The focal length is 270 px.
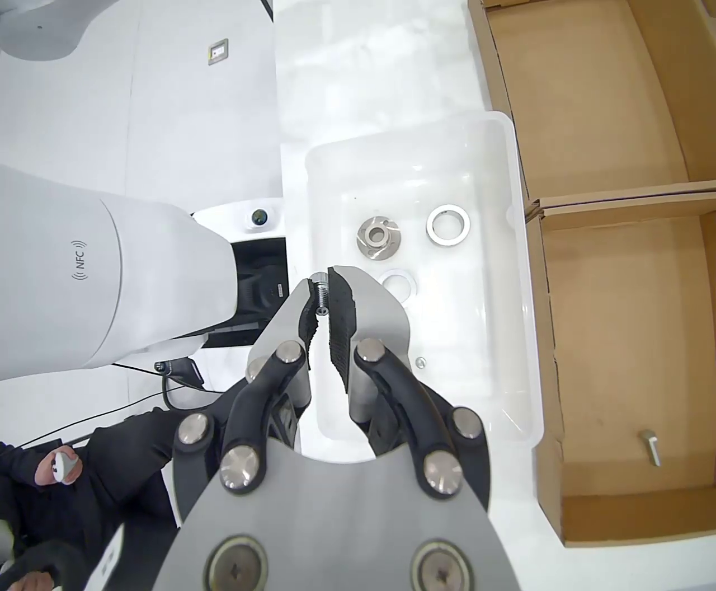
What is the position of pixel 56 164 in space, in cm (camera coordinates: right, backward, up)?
(-192.4, -170.0, 83.4)

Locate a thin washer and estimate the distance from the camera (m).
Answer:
[399,282], 0.337 m

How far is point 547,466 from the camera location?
25.3cm

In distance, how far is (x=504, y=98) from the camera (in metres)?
0.272

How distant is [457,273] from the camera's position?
1.046 feet

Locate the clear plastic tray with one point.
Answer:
(521, 313)

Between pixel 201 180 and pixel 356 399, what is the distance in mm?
1437

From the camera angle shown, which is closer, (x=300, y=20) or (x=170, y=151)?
(x=300, y=20)

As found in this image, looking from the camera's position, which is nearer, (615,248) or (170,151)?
(615,248)

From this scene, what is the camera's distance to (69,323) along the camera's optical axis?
0.252 m

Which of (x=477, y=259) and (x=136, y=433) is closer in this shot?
(x=477, y=259)

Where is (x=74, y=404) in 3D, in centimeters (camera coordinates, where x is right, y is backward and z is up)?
(-156.2, -150.2, -69.1)

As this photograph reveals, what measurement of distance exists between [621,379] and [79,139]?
2.627 meters

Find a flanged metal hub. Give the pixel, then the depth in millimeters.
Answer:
(380,238), 338 millimeters

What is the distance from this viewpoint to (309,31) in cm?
40.1

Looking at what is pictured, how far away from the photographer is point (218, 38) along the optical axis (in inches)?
49.66

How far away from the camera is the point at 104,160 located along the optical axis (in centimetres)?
151.6

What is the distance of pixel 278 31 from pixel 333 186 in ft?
0.994

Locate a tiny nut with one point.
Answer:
[420, 361]

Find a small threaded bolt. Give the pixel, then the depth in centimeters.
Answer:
(320,293), 12.6 centimeters

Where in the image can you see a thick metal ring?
[448,225]

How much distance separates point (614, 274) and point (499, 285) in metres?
0.125

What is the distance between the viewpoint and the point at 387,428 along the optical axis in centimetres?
8.0
